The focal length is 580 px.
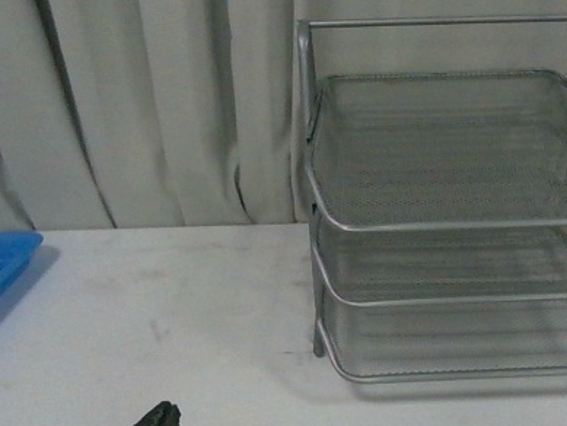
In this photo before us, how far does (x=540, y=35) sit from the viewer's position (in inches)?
25.00

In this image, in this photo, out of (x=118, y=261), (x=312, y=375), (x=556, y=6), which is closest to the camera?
(x=312, y=375)

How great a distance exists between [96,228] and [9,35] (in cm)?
25.1

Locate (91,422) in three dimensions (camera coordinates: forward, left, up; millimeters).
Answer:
(477, 157, -172)

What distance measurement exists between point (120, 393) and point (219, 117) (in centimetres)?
33.4

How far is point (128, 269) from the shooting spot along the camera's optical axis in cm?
70.2

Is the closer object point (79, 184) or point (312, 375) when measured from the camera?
point (312, 375)

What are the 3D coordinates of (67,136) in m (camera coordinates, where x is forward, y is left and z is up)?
(0.726, 0.252, 0.088)

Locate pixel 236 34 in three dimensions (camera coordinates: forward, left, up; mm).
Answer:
(633, 47, 184)

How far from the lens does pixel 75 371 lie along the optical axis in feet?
1.768

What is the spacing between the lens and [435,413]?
444 millimetres

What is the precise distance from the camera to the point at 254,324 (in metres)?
0.579

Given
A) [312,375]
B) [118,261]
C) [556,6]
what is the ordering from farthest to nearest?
[118,261]
[556,6]
[312,375]

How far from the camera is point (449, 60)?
2.160 ft

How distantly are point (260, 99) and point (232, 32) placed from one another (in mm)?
75

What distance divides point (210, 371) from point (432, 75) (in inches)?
15.98

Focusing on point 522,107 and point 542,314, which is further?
point 522,107

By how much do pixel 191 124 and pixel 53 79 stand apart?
158 mm

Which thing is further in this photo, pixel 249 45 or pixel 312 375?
pixel 249 45

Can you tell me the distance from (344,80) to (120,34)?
24.8cm

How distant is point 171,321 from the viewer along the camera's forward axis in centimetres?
59.6

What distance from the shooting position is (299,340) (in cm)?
54.7

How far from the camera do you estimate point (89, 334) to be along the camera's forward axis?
0.589 meters
